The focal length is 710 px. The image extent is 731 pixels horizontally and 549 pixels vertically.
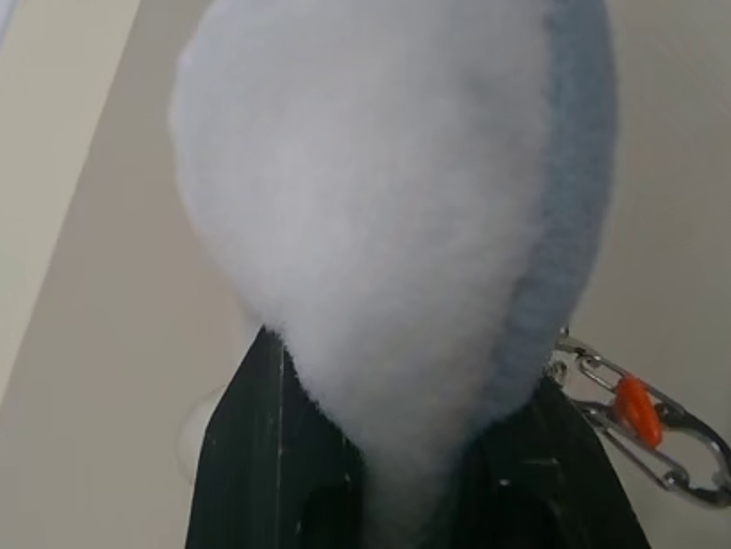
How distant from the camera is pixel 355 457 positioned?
6.2 centimetres

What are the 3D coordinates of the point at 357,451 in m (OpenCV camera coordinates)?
(-0.001, 0.016, 0.063)

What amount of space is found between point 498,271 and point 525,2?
0.079 feet

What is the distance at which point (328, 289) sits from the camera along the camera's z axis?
6.3 centimetres

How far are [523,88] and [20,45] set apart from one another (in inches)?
24.69

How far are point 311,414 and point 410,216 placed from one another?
0.019m

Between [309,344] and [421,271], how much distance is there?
0.042 feet

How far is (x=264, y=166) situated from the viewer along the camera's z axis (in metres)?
0.071

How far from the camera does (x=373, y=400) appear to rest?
0.205 ft

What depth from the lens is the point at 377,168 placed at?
6.2cm

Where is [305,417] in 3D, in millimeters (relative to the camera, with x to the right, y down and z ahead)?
(-5, 13, 62)

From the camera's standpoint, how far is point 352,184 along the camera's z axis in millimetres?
63

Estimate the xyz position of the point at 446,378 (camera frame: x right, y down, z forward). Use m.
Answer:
(0.007, 0.009, 0.062)

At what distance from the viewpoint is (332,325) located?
2.47 inches

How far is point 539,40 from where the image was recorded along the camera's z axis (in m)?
0.061

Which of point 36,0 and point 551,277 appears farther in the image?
point 36,0

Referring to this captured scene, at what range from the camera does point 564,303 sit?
63 millimetres

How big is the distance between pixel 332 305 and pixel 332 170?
13 millimetres

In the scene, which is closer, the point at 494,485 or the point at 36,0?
the point at 494,485
